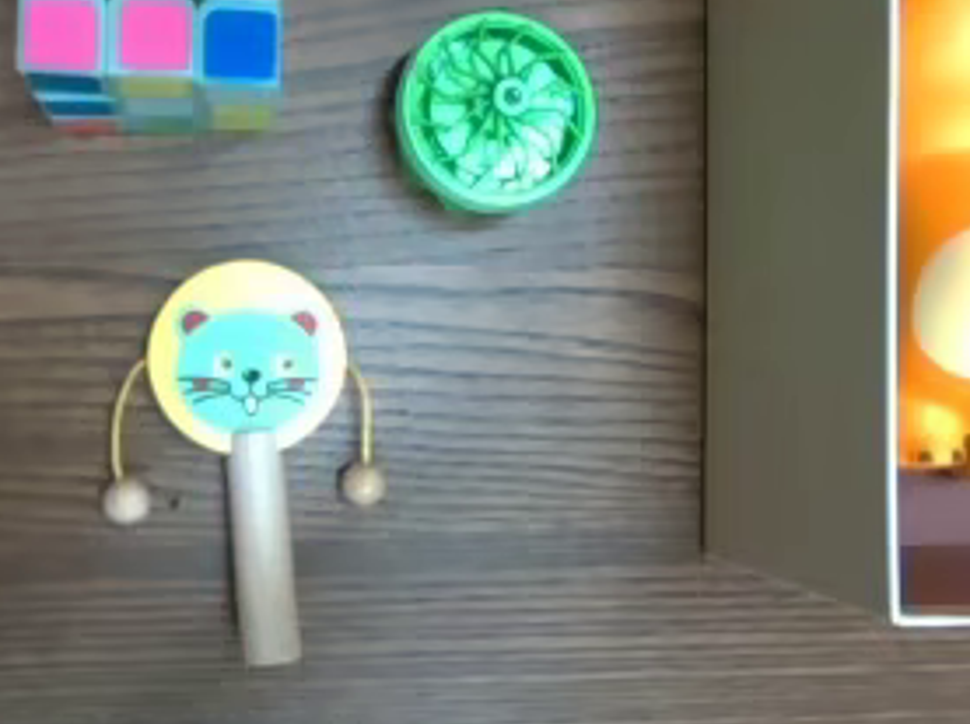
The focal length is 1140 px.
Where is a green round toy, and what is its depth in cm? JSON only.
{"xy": [499, 92], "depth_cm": 29.4}
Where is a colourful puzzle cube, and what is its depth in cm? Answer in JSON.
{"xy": [148, 54], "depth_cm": 24.6}
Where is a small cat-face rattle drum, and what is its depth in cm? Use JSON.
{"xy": [250, 365], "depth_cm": 29.4}
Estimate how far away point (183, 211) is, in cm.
30.2
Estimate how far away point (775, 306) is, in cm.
28.5
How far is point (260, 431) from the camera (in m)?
0.291
